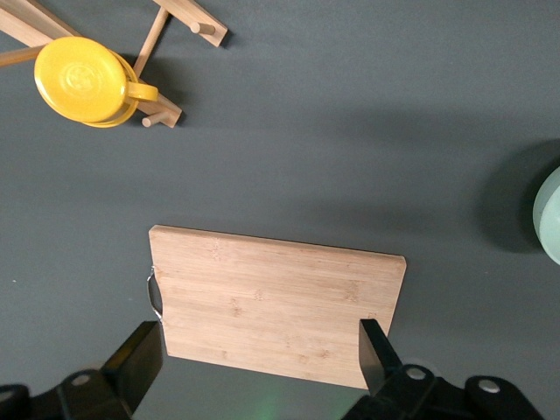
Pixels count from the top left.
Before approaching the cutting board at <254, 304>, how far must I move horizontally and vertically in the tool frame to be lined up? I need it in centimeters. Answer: 3.0 left; 9.0 down
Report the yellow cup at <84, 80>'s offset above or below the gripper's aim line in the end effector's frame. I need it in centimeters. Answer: 16.1 up
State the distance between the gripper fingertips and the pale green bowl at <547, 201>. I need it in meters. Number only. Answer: 0.305
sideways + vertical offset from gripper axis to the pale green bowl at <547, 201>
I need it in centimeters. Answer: 25.6 right; 6.0 up
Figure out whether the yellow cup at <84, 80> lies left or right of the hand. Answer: left
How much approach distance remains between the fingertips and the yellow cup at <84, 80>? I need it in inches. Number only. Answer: 4.9
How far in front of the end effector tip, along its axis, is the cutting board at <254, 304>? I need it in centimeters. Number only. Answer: 30.1
